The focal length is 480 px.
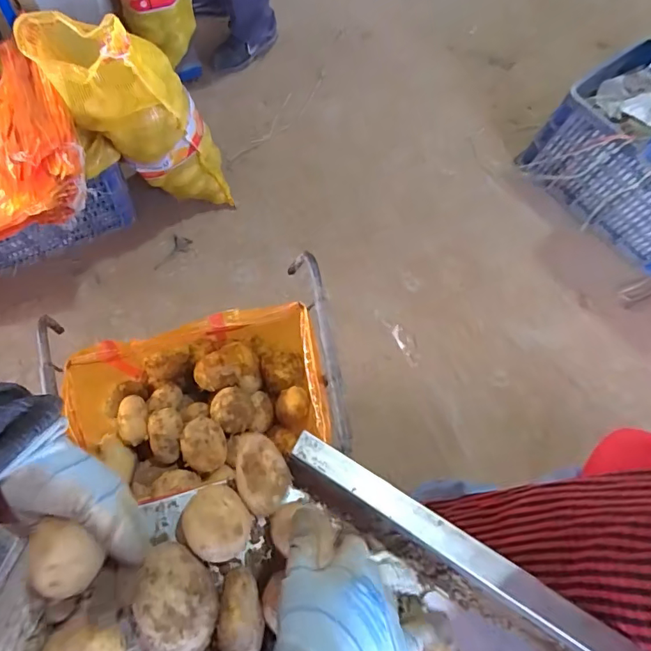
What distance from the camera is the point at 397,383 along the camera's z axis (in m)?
1.300

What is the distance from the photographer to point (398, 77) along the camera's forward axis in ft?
5.711

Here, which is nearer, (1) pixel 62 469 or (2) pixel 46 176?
(1) pixel 62 469

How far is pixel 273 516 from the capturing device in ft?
1.513

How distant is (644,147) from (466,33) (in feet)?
2.846

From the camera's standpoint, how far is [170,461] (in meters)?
0.635

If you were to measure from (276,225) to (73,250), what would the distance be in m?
0.636

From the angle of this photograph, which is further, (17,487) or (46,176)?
(46,176)

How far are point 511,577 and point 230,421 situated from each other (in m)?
0.350

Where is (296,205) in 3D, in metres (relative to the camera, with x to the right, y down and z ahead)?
(-0.104, -0.366, 1.411)

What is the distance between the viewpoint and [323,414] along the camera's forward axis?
0.564 metres

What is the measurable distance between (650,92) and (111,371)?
1563 millimetres

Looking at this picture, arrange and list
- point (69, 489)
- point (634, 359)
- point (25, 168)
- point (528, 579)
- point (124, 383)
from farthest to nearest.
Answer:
point (634, 359) → point (25, 168) → point (124, 383) → point (528, 579) → point (69, 489)

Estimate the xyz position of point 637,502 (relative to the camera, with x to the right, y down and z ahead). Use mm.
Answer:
(251, 142, 472)

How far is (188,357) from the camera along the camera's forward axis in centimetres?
72.4

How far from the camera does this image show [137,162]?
1074 millimetres

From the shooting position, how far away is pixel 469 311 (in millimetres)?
1400

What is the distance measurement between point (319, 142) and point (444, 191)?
419 mm

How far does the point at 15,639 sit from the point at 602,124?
4.965 feet

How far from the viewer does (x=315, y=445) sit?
1.507ft

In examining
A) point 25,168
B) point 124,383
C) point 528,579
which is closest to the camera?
point 528,579

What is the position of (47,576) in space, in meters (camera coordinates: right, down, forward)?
(-0.189, 0.166, 0.312)
